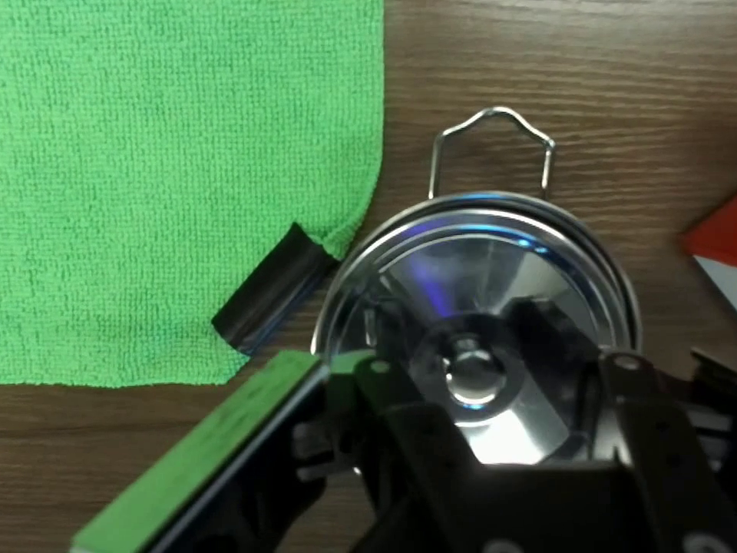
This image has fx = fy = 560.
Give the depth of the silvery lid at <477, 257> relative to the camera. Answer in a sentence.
The depth of the silvery lid at <477, 257> is 18.2 cm.
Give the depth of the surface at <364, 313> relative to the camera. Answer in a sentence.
The depth of the surface at <364, 313> is 18.8 cm.
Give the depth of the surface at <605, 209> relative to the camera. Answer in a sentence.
The depth of the surface at <605, 209> is 20.4 cm.
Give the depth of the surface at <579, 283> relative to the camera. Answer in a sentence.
The depth of the surface at <579, 283> is 18.1 cm.
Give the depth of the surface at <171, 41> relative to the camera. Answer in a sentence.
The depth of the surface at <171, 41> is 19.6 cm.
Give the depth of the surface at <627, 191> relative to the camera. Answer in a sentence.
The depth of the surface at <627, 191> is 20.2 cm.
